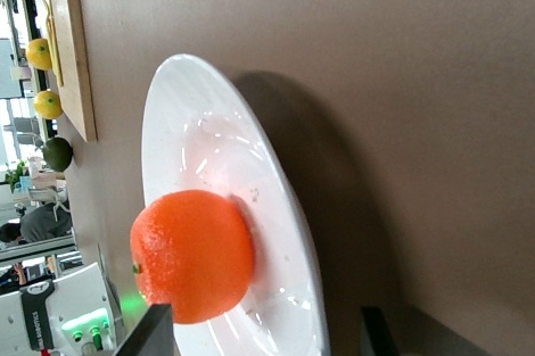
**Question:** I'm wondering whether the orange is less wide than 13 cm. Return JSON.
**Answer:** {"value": true}

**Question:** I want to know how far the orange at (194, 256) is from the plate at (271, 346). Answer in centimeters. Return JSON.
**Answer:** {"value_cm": 7.3}

